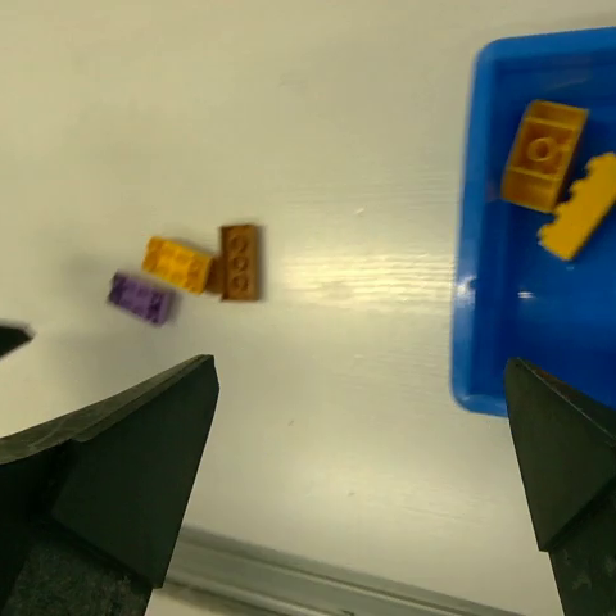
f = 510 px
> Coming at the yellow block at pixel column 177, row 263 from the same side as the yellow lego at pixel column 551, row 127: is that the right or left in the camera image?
right
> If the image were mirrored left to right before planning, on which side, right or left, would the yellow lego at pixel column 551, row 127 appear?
left
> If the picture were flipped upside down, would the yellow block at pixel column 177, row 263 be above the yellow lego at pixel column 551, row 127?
yes
